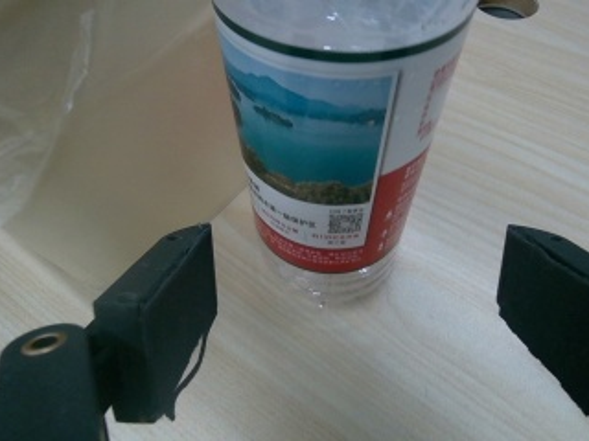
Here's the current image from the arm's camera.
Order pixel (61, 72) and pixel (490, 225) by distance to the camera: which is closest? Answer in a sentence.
Looking at pixel (61, 72) and pixel (490, 225), the camera sits closer to pixel (61, 72).
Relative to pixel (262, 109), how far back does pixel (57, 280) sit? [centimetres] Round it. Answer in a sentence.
The depth of pixel (57, 280) exceeds that of pixel (262, 109) by 10 cm.
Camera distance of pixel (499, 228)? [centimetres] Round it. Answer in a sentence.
The camera's distance to pixel (499, 228) comes out to 19 cm.
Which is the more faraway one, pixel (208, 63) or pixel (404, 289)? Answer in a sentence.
Looking at pixel (208, 63) and pixel (404, 289), the one further back is pixel (404, 289).
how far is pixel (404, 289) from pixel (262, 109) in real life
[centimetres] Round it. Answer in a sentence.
The distance from pixel (262, 109) to pixel (404, 289) is 12 cm.
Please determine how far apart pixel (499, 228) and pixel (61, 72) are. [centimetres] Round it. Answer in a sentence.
From pixel (499, 228) to pixel (61, 72) it is 19 cm.
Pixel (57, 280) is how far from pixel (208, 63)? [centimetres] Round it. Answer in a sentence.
Taking depth into account, pixel (208, 63) and pixel (57, 280) are 13 cm apart.
